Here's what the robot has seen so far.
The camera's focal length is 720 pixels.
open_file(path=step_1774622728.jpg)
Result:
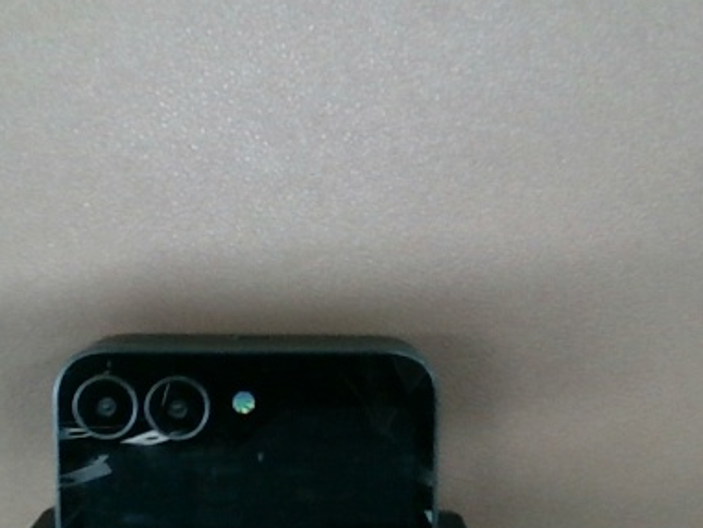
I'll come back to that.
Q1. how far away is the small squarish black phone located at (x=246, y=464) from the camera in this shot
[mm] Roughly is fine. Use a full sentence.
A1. Measured from the camera, the small squarish black phone located at (x=246, y=464) is 134 mm away.

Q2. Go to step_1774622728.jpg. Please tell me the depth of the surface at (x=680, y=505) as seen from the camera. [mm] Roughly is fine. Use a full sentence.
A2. The surface at (x=680, y=505) has a depth from the camera of 154 mm.

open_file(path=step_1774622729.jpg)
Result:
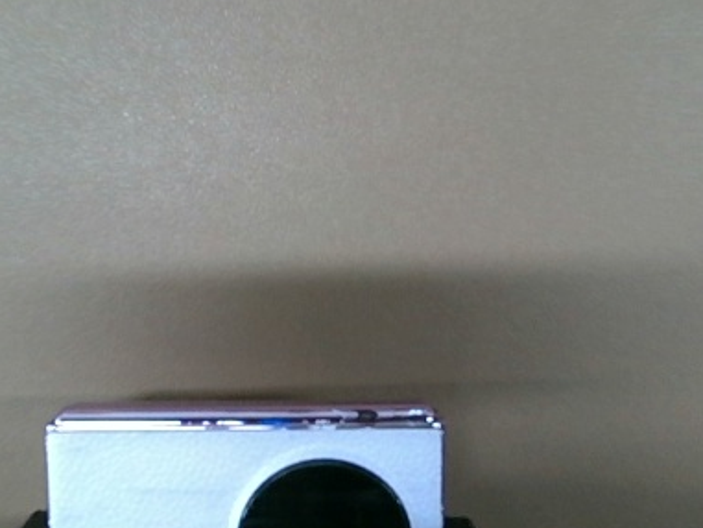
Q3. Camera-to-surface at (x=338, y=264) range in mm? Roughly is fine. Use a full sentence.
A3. The distance from the camera to the surface at (x=338, y=264) is 167 mm.

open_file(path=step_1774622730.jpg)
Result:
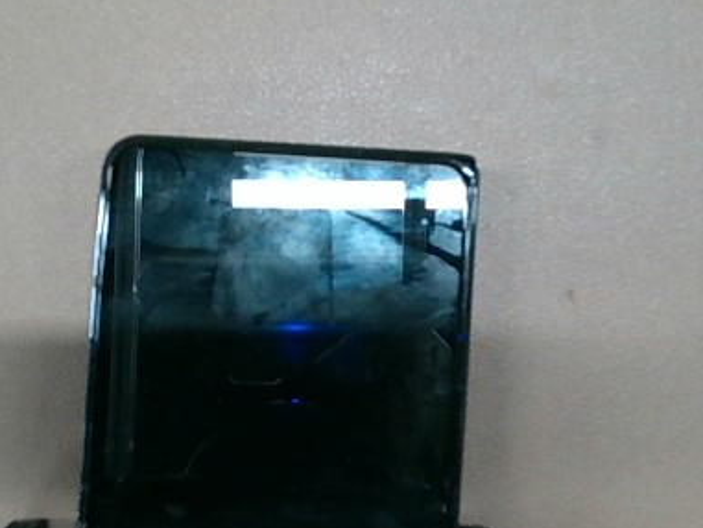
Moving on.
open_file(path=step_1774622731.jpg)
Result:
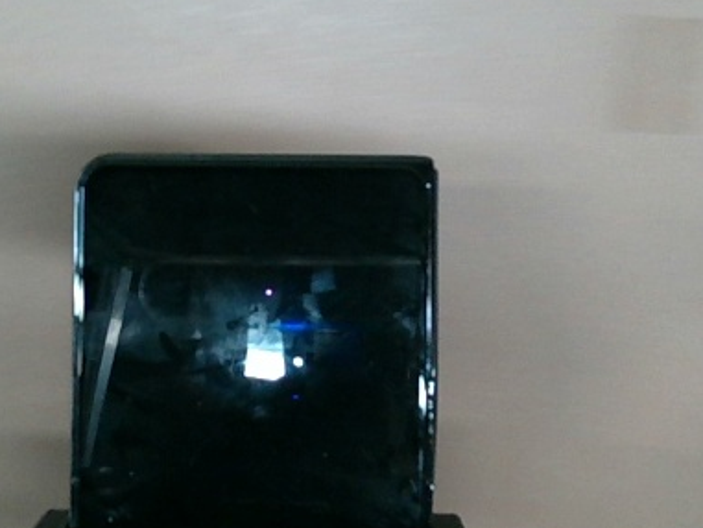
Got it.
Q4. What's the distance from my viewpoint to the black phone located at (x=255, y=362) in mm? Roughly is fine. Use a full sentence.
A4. The black phone located at (x=255, y=362) has a depth from the camera of 130 mm.

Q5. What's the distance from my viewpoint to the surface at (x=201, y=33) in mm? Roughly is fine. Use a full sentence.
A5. The range from the camera to the surface at (x=201, y=33) is 171 mm.

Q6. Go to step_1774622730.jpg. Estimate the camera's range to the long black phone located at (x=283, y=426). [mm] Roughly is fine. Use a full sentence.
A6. The depth of the long black phone located at (x=283, y=426) is 128 mm.

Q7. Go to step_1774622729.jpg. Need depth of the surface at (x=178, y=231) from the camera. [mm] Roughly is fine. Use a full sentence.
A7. The estimated depth of the surface at (x=178, y=231) from the camera is 163 mm.

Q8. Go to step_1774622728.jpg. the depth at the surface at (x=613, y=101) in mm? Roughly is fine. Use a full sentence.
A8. The distance from the camera to the surface at (x=613, y=101) is 147 mm.

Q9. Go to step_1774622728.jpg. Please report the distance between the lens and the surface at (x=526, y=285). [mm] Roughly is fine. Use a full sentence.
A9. The surface at (x=526, y=285) lies at roughly 148 mm from the camera.

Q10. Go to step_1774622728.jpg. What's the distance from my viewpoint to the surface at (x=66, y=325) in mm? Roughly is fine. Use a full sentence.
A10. The z-distance from the camera to the surface at (x=66, y=325) is 141 mm.

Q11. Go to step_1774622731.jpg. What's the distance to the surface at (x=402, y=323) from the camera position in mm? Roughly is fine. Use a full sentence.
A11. The surface at (x=402, y=323) has a depth from the camera of 132 mm.

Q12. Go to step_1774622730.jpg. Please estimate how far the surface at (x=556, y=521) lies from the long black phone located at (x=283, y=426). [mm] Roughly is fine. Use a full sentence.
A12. Between the surface at (x=556, y=521) and the long black phone located at (x=283, y=426), the distance is 60 mm.

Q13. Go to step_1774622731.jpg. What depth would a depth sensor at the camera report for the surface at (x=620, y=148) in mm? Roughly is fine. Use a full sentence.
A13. The camera sees the surface at (x=620, y=148) at a depth of 195 mm.

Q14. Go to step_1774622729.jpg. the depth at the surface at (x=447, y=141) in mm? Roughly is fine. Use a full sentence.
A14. The camera sees the surface at (x=447, y=141) at a depth of 168 mm.

